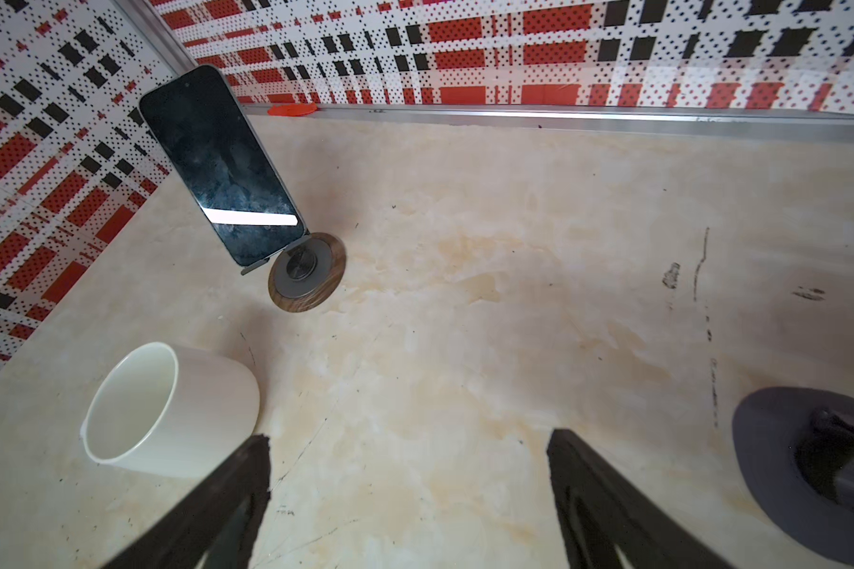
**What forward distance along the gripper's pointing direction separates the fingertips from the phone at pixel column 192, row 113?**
Approximately 8.9 in.

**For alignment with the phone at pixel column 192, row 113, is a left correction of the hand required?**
yes

